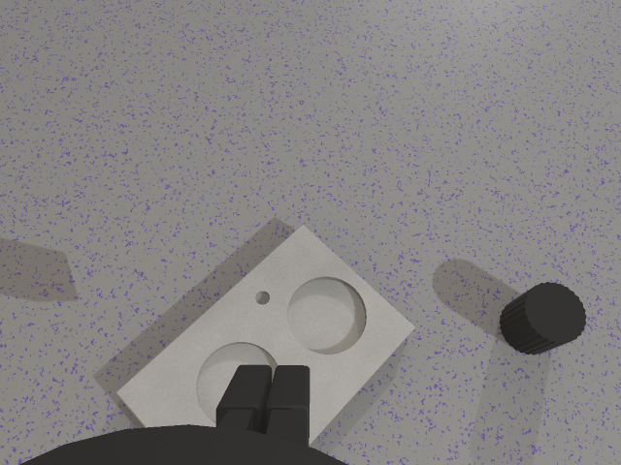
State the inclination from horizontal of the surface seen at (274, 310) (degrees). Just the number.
0
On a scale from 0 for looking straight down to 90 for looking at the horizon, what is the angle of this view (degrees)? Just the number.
24
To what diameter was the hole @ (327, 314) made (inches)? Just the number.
1.3
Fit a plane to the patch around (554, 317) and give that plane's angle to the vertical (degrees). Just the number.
90
